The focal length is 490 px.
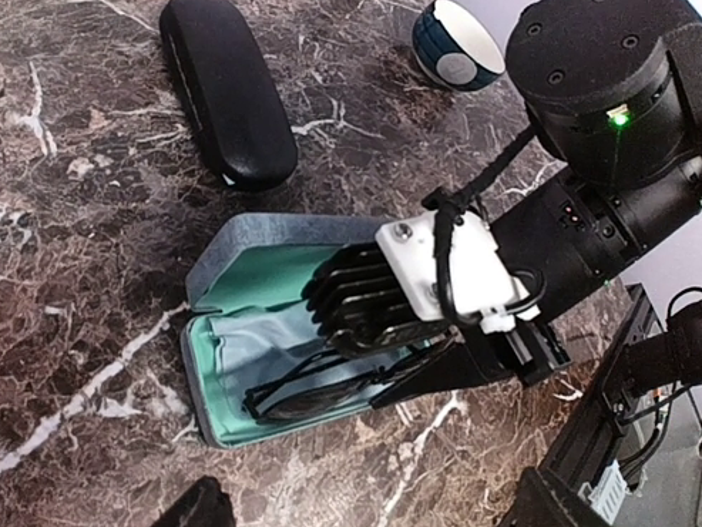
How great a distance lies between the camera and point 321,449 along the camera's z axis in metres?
0.26

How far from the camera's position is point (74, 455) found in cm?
18.5

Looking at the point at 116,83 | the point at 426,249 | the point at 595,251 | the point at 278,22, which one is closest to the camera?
the point at 426,249

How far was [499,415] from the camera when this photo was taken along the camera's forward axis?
0.36m

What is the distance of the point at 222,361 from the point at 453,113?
38.8 cm

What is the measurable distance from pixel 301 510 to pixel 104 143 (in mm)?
232

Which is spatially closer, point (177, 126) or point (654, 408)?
point (177, 126)

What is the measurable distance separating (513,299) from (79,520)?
0.21m

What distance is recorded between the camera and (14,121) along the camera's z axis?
221mm

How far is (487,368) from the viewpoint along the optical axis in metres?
0.20

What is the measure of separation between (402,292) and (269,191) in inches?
7.05

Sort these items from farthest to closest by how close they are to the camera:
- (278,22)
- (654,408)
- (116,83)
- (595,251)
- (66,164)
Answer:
(654,408)
(278,22)
(116,83)
(66,164)
(595,251)

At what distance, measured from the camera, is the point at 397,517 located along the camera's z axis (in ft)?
0.89

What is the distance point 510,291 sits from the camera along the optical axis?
0.19 metres

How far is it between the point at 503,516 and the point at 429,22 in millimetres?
461

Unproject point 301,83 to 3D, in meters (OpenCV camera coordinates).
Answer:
(-0.041, -0.146, 0.379)

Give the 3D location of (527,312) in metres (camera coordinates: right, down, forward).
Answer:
(0.074, 0.021, 0.197)

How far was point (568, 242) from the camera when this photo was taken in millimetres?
195

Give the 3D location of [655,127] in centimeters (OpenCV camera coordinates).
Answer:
(10.1, -4.4, 13.5)

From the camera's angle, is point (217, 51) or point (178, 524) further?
point (217, 51)

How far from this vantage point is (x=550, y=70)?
140 mm

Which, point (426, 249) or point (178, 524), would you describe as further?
point (426, 249)

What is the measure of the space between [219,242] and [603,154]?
151 millimetres
